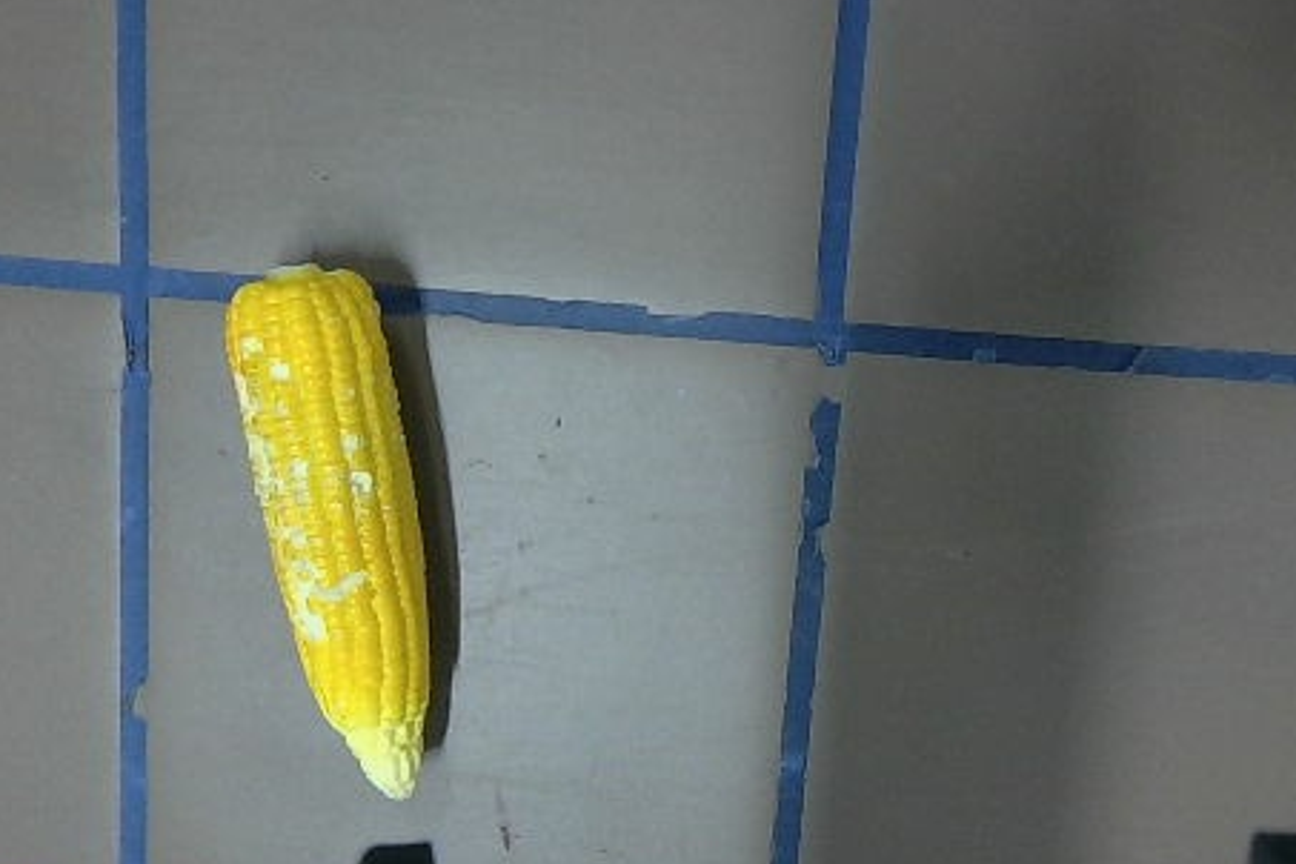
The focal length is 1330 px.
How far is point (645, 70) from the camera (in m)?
0.43
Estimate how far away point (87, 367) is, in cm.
45.5
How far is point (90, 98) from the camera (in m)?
0.44
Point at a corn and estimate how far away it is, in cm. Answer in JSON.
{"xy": [304, 333], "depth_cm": 40.4}
